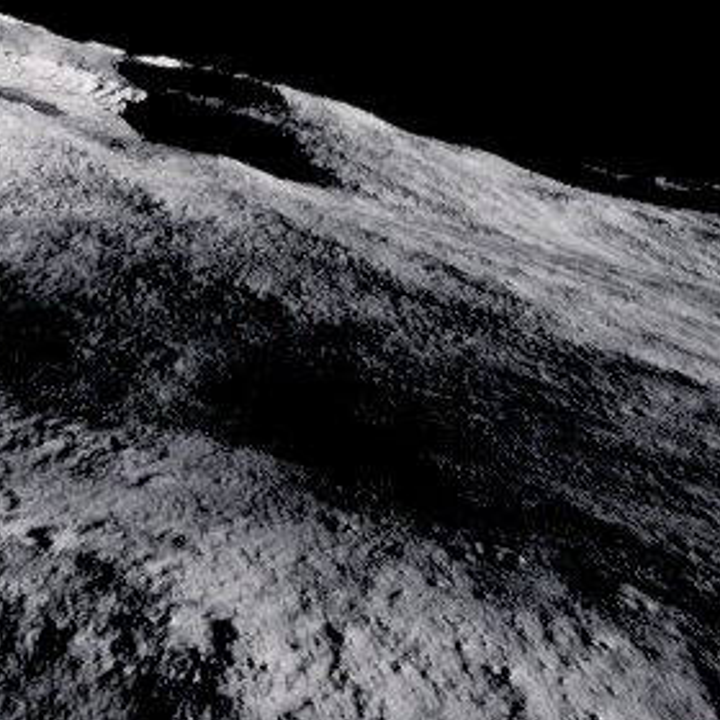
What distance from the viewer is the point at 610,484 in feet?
125

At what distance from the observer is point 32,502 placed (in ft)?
91.4

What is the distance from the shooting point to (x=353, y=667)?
61.3 ft

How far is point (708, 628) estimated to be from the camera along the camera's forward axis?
944 inches

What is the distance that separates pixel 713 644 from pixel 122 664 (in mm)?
16119

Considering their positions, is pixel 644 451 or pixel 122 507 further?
pixel 644 451

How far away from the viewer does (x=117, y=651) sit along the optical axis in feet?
57.8

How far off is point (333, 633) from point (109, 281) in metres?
56.3

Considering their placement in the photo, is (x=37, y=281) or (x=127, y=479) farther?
(x=37, y=281)

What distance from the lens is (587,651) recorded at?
21402 mm

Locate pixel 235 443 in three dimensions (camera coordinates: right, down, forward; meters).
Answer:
(-6.29, 4.34, 41.25)

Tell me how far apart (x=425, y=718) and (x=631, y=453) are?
98.4 feet

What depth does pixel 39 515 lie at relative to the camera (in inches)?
1045

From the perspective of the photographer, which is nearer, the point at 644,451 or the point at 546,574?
the point at 546,574

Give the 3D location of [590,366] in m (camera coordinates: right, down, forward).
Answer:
(18.75, 0.74, 67.26)

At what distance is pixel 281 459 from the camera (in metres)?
39.1

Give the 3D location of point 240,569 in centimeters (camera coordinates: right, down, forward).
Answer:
(-353, 625, 2404)

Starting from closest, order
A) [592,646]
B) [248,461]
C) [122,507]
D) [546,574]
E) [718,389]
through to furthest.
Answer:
[592,646] < [546,574] < [122,507] < [248,461] < [718,389]

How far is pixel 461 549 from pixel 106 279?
51.7 metres

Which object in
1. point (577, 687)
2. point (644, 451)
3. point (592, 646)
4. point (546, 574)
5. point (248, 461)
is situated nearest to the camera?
point (577, 687)

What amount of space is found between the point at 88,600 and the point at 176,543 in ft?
18.2

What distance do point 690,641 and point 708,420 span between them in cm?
3436

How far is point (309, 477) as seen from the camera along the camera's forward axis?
36.3 m
